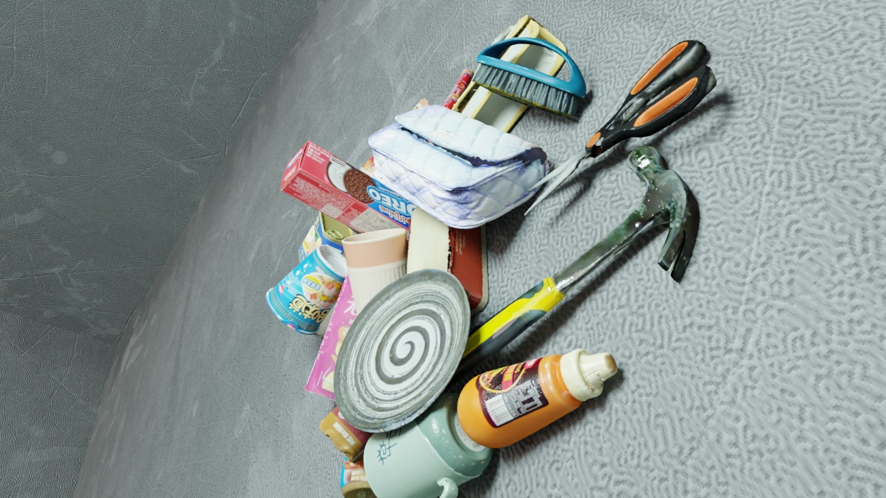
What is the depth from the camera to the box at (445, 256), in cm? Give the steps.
Opposite edges: (414, 210), (476, 314)
True size parallel to the image plane ≈ 14.5 cm
Size in the image = √((476 - 414)² + (314 - 210)²) = 121 px
Focal length ≈ 640 px
Distance from the camera = focal length × true size / size in the image = 640 × 14.5 / 121 = 76.7 cm
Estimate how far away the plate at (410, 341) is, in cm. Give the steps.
Opposite edges: (449, 272), (356, 428)
True size parallel to the image plane ≈ 18.3 cm
Size in the image = √((449 - 356)² + (428 - 272)²) = 182 px
Distance from the camera = focal length × true size / size in the image = 640 × 18.3 / 182 = 64.4 cm
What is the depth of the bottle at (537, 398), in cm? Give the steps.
Opposite edges: (460, 427), (608, 352)
True size parallel to the image plane ≈ 14.2 cm
Size in the image = √((608 - 460)² + (427 - 352)²) = 166 px
Distance from the camera = focal length × true size / size in the image = 640 × 14.2 / 166 = 54.7 cm
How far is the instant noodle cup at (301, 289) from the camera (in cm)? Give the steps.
Opposite edges: (276, 317), (344, 257)
True size parallel to the image plane ≈ 13.5 cm
Size in the image = √((344 - 276)² + (317 - 257)²) = 91 px
Distance from the camera = focal length × true size / size in the image = 640 × 13.5 / 91 = 94.9 cm
